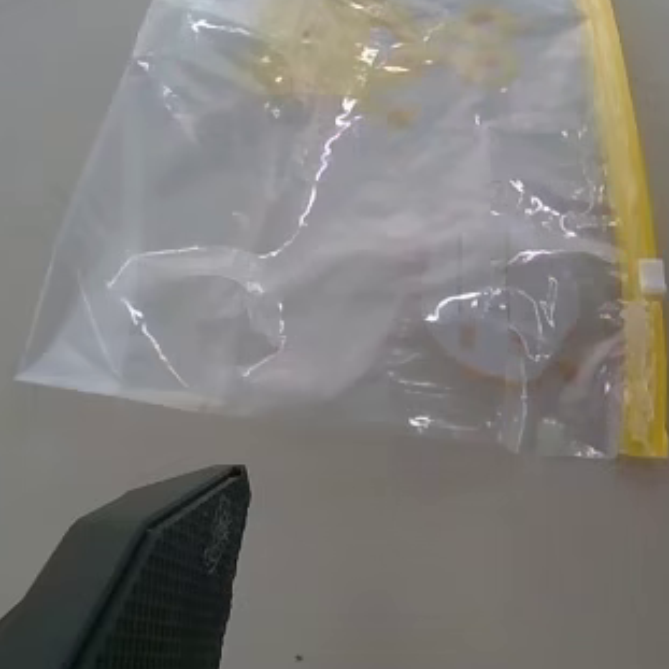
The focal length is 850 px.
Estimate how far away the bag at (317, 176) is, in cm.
23.5
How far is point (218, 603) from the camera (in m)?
0.091
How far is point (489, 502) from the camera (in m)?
0.175
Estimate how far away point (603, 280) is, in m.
0.212
